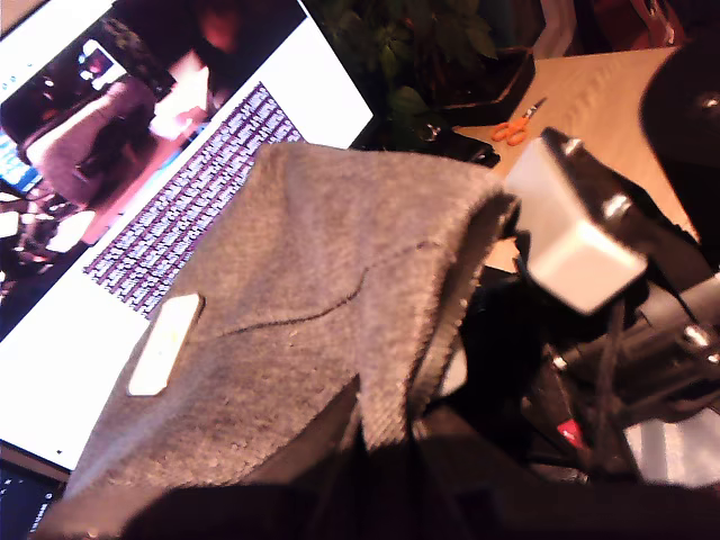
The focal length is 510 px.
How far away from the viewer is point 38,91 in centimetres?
42.8

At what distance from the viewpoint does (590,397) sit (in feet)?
0.65

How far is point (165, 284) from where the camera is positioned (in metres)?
0.53

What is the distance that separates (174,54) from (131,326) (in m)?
0.27

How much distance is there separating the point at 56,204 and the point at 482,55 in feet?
1.92

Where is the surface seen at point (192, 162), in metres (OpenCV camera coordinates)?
(-0.181, -0.118, 0.528)

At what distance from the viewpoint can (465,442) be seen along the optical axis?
9.3cm

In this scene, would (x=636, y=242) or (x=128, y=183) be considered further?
(x=128, y=183)

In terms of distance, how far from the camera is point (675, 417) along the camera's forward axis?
0.20 meters

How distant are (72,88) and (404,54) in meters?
0.41

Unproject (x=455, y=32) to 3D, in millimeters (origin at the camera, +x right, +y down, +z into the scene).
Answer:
(117, -326, 683)

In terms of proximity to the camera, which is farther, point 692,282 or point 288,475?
point 692,282

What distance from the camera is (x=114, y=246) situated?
493 millimetres

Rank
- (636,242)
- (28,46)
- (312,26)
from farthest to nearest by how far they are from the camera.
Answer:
(312,26)
(28,46)
(636,242)

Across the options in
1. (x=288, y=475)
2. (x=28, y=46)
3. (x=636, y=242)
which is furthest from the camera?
(x=28, y=46)

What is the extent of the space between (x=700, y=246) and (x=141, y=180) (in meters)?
0.47

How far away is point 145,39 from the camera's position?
477 millimetres

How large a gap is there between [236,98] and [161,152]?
10.2 cm

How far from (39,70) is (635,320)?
1.573ft

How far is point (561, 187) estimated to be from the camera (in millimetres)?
158

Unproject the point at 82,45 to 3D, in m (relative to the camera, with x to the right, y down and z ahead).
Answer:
(-0.247, -0.200, 0.443)

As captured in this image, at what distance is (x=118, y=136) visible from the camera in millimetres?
477

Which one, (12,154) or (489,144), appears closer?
(12,154)
